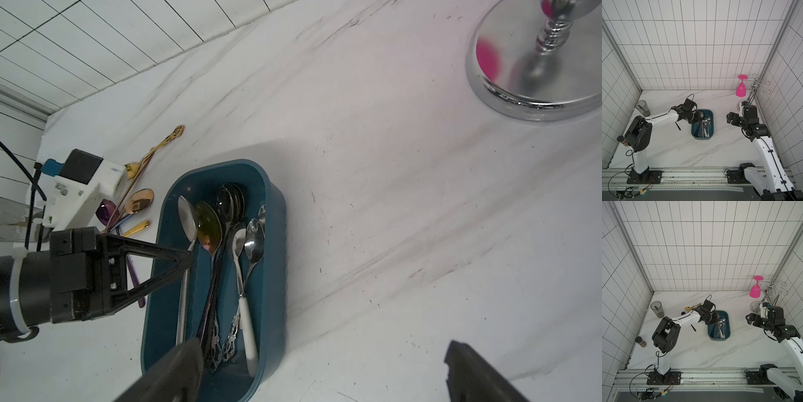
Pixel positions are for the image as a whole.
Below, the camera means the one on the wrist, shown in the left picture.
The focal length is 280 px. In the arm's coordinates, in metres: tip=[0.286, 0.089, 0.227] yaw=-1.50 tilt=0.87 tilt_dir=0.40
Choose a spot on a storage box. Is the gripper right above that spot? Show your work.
Storage box: pixel (274, 278)
Going straight down, the gripper lands at: (397, 325)
Gap right in the picture ~ -0.121 m
Gap up in the picture ~ 0.043 m
Picture right, in the arm's axes = (cos(yaw), sin(yaw)) = (cos(-1.50), sin(-1.50)) = (0.071, -0.997)
Picture up, in the arm's axes = (-sin(yaw), cos(yaw)) = (0.997, 0.071)
Move = gap right * picture right + gap up * picture up = -0.121 * (0.071, -0.997) + 0.043 * (0.997, 0.071) = (0.034, 0.124) m
Target = tip + move = (0.286, 0.089) + (0.034, 0.124) = (0.320, 0.213) m
Length of the move = sqrt(0.034**2 + 0.124**2) = 0.129 m
Lined up (within 0.02 m)? 0.129 >= 0.02, so no
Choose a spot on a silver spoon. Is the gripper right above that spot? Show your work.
Silver spoon: pixel (187, 217)
Going straight down, the gripper lands at: (397, 325)
Gap right in the picture ~ -0.258 m
Gap up in the picture ~ 0.120 m
Picture right, in the arm's axes = (cos(yaw), sin(yaw)) = (cos(-1.50), sin(-1.50)) = (0.071, -0.997)
Picture up, in the arm's axes = (-sin(yaw), cos(yaw)) = (0.997, 0.071)
Move = gap right * picture right + gap up * picture up = -0.258 * (0.071, -0.997) + 0.120 * (0.997, 0.071) = (0.101, 0.266) m
Target = tip + move = (0.286, 0.089) + (0.101, 0.266) = (0.387, 0.355) m
Length of the move = sqrt(0.101**2 + 0.266**2) = 0.285 m
Lined up (within 0.02 m)? 0.285 >= 0.02, so no
